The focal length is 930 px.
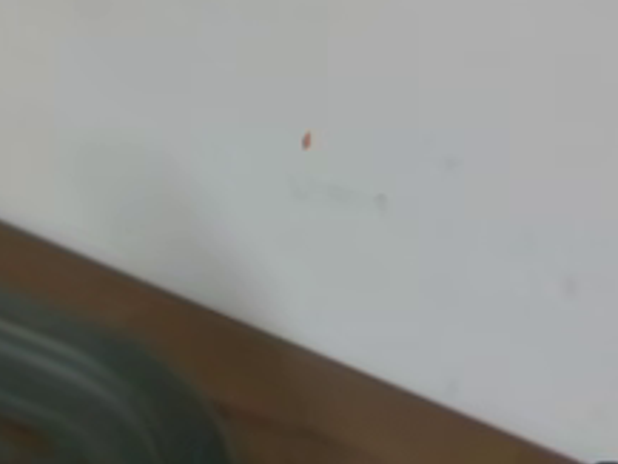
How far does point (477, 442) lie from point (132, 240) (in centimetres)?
27.9

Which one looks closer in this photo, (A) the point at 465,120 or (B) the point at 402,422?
(A) the point at 465,120

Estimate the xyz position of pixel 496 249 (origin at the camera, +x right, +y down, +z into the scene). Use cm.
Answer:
(11.2, 1.0, 59.3)

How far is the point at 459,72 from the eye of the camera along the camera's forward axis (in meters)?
0.530

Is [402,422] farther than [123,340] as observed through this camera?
Yes

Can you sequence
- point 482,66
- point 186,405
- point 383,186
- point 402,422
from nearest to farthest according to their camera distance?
point 186,405 → point 482,66 → point 383,186 → point 402,422

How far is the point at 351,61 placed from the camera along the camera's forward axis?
0.542 metres

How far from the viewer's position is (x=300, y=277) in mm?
654

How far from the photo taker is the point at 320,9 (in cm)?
52.9

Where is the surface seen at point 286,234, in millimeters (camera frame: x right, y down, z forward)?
(-17, 2, 634)

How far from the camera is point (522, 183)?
560 mm

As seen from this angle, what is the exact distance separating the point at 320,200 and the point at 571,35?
0.186 meters

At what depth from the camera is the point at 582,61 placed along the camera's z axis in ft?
1.666

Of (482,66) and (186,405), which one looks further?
(482,66)

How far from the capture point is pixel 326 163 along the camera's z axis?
0.590 m

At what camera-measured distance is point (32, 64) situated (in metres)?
0.608

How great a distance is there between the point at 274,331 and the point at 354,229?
12.0 centimetres

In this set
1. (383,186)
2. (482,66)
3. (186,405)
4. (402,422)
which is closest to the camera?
(186,405)

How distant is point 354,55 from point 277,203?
12.4cm

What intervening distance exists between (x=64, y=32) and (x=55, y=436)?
363 millimetres

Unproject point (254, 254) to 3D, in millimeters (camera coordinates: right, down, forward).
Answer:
(-40, 16, 654)

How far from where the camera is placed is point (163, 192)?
64.3 cm

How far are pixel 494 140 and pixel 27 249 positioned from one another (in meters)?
0.359
